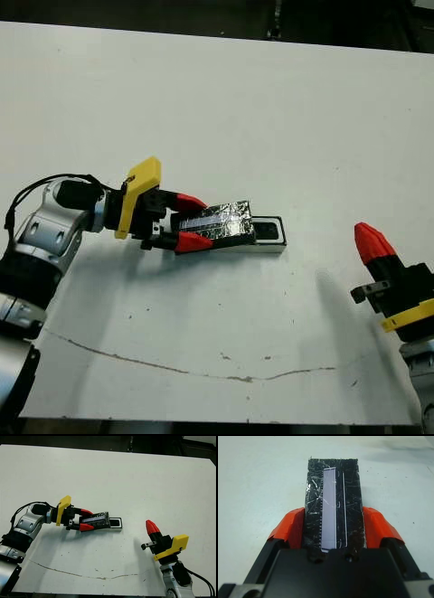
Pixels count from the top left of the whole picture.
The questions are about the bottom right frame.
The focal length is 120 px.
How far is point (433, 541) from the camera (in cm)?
14.2
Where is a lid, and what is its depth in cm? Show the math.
Pixel: (333, 498)
Edges: (305, 505), (362, 505)
Span in the image = 362 − 305 = 57 px
Physical span ≈ 5.8 cm
Depth = focal length × physical span / span in the image = 120 × 5.8 / 57 = 12.2 cm
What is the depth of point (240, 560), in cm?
11.6
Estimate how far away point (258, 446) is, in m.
0.24
